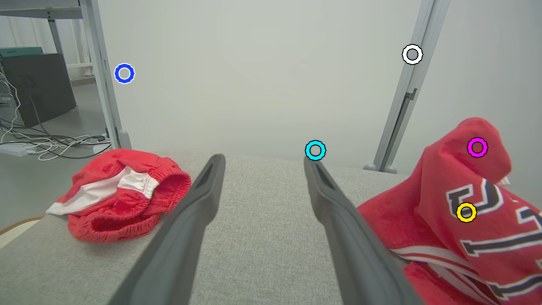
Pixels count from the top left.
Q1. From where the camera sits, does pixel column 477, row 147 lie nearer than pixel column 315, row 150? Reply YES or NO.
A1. YES

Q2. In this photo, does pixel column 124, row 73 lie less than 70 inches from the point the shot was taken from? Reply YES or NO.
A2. YES

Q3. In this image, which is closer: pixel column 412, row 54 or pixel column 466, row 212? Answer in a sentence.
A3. Weighing pixel column 412, row 54 against pixel column 466, row 212 for camera distance, the nearer is pixel column 466, row 212.

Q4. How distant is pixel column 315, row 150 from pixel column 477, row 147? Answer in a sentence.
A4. The distance separating pixel column 477, row 147 and pixel column 315, row 150 is roughly 22 inches.

